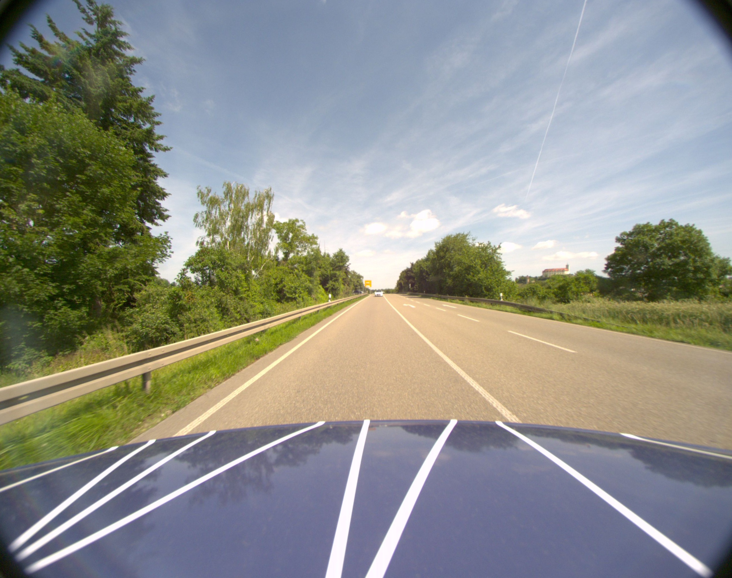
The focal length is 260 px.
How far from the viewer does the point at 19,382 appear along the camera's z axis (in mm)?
8067

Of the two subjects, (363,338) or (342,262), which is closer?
(363,338)

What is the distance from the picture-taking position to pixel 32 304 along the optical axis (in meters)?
8.86

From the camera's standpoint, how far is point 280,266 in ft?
99.9

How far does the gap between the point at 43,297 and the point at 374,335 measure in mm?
11615

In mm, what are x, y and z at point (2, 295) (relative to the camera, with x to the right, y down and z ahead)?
(-11381, 113, 8027)

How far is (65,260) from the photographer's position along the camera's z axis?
31.4 feet

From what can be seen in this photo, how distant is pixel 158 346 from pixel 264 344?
18.8 ft

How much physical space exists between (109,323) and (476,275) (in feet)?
106

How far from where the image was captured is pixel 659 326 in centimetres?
991

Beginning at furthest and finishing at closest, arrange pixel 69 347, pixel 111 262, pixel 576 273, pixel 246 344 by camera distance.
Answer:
pixel 576 273 > pixel 111 262 > pixel 69 347 > pixel 246 344

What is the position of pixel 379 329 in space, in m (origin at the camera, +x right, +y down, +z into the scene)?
(0.52, 1.54, 10.64)

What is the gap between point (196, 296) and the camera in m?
10.6

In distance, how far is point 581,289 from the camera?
2965cm

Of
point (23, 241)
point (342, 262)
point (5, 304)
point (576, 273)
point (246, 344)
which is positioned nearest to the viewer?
point (246, 344)

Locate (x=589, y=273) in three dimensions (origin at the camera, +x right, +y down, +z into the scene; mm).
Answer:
(27814, -2306, 32201)

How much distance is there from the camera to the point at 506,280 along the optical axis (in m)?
31.3

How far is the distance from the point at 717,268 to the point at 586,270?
10237 mm

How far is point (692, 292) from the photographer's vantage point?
27882mm

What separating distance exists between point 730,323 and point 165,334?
64.1ft

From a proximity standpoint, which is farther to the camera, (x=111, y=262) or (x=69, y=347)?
(x=111, y=262)

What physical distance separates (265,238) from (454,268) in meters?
28.0

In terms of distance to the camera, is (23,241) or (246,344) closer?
(246,344)
